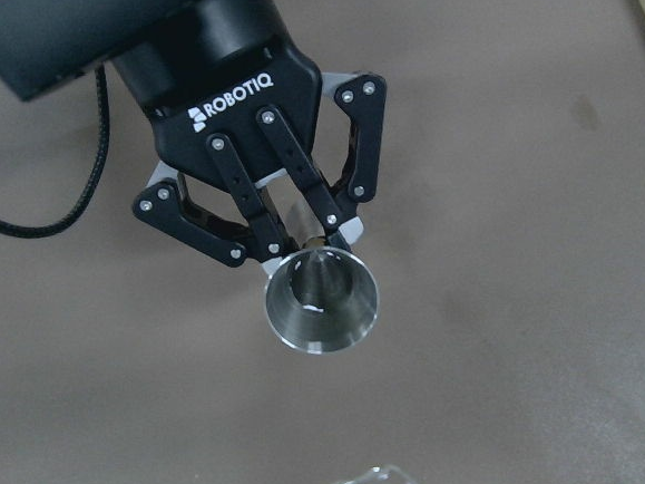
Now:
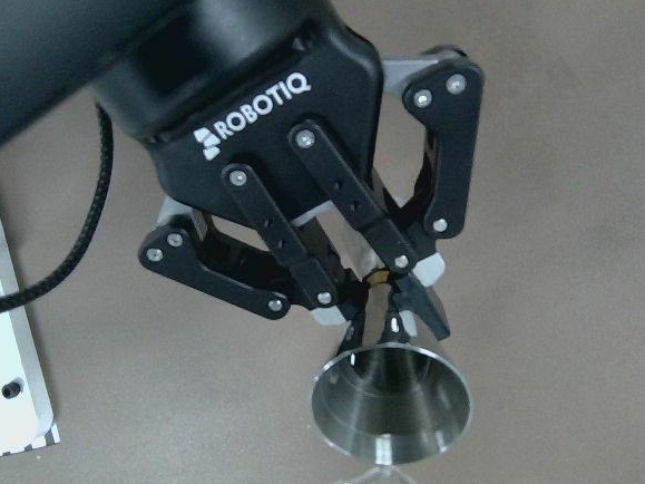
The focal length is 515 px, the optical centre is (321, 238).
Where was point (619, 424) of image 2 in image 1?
[464, 467]
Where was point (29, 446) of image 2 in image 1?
out of view
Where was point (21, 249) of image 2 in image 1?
out of view
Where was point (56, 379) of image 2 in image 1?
out of view
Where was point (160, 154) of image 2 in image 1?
moved
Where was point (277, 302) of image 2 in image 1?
moved
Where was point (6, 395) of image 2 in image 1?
out of view
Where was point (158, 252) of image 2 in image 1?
moved
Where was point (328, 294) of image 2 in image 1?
moved
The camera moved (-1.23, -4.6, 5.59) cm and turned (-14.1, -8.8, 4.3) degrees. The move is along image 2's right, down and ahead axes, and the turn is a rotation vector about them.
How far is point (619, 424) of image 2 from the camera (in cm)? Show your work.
Match in image 1: (464, 467)
Lens distortion: small
Corrected for the turn = (464, 467) rotated by (14.1, 8.8, -4.3) degrees = (552, 322)
Parallax in y = 322 − 424 = -102 px
Pixels from centre = 322 − 238 = 84 px
Depth = (focal length × move down − pixels from centre × move ahead) / parallax = (515 × (-4.6) − 84 × 5.59) / (-102) = (-2369 − 469.56) / (-102) = -2838.56 / (-102) = 27.8 cm
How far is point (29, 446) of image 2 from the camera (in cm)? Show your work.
Match in image 1: out of view, so can't triangulate
Estimated depth ≈ 36.2 cm
